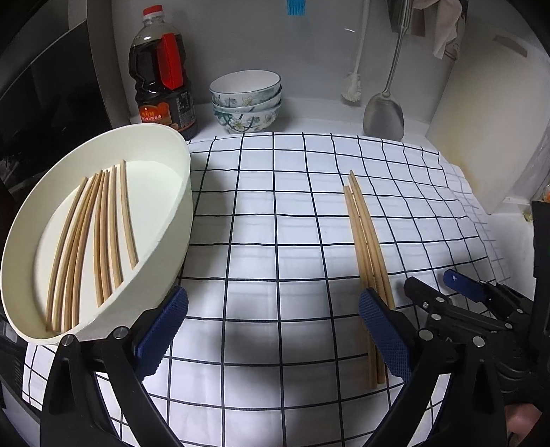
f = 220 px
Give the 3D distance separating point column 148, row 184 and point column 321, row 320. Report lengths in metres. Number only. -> 0.250
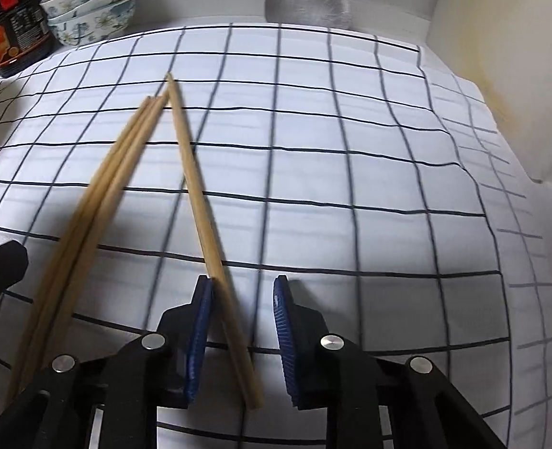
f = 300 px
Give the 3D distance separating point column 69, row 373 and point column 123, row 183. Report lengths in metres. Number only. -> 0.125
